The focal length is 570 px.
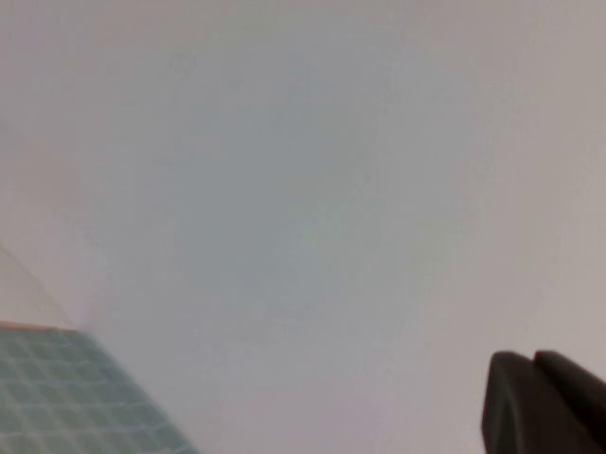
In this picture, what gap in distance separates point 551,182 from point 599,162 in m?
0.036

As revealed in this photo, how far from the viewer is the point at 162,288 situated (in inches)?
27.40

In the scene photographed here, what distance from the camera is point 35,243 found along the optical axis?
0.839 metres

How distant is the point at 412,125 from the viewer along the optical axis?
510 mm

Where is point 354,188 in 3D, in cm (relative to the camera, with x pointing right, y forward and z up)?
(5.6, 54.5, 4.3)

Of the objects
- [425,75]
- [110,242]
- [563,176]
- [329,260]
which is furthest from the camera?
[110,242]

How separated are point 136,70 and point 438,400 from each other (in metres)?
0.514

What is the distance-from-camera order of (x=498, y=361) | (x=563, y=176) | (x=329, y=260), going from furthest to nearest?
(x=329, y=260)
(x=563, y=176)
(x=498, y=361)

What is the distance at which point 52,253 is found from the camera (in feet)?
2.676

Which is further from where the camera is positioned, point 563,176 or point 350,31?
point 350,31

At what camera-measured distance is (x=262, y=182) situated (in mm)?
606

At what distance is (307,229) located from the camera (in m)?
0.577

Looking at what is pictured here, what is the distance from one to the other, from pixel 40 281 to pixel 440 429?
60.0cm

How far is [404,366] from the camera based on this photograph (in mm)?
524

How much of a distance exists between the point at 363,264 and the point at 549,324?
168 mm

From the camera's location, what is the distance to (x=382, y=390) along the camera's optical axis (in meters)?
0.543

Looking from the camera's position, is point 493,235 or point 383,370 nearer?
point 493,235

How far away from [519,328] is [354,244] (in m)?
0.163

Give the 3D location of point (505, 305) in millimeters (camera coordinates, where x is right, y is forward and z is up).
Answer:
(173, 474, -59)

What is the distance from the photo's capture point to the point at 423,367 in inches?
20.19

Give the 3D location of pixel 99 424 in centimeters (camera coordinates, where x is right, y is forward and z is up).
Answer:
(-20.5, 60.6, -20.0)

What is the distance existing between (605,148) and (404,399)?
0.894ft

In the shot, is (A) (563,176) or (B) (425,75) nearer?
(A) (563,176)
